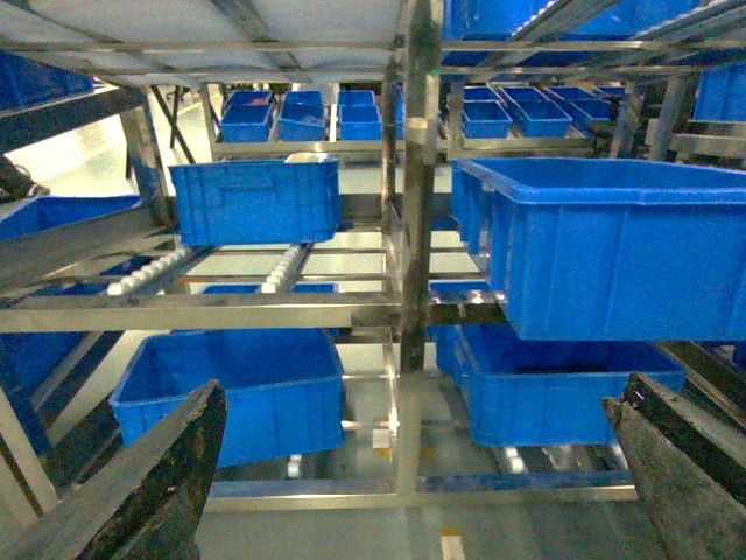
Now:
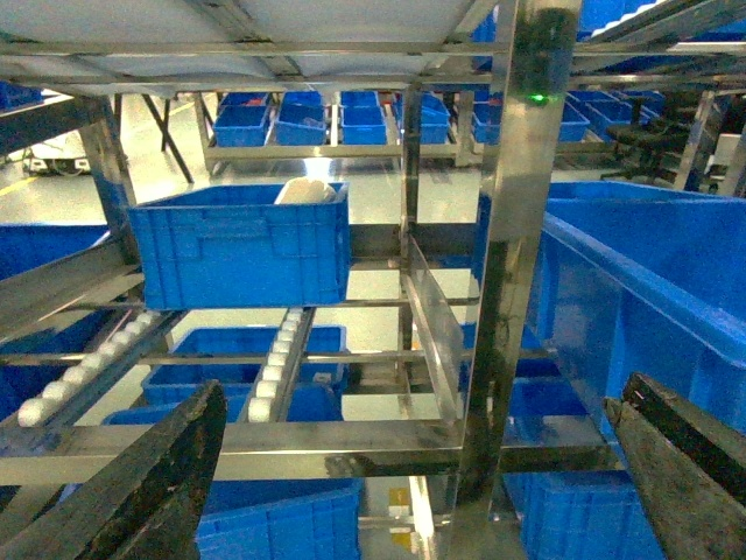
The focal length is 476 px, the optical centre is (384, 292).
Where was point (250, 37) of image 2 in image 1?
[262, 38]
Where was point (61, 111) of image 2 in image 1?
[109, 98]
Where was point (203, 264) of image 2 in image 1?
[224, 209]
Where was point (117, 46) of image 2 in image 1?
[173, 44]
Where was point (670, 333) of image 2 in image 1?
[510, 206]
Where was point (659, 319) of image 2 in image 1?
[507, 201]
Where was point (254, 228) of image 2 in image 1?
[263, 181]
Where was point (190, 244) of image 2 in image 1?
[215, 194]
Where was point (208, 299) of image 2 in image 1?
[228, 237]
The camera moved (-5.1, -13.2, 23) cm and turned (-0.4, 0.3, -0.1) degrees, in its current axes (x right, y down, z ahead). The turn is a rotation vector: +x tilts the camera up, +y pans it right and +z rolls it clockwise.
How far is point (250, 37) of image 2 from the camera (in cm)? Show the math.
Match in image 1: (262, 38)
Lens distortion: small
Without the rotation = (262, 38) rotated by (0.4, -0.3, 0.1) degrees = (259, 33)
Shift in x = 259 - 250 = 9 px, too small to triangulate
Depth ≈ 47.4 cm
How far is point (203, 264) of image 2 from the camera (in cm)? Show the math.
Match in image 1: (224, 209)
Lens distortion: small
Without the rotation = (224, 209) rotated by (0.4, -0.3, 0.1) degrees = (221, 205)
Shift in y = 205 - 264 = -59 px
Pixels from centre = 205 - 292 = -87 px
Depth = (focal length · move down - pixels from centre · move ahead) / shift = (476 · (-13.2) - (-87) · 23) / (-59) = (-6283.2 - (-2001)) / (-59) = -4282.2 / (-59) = 72.6 cm
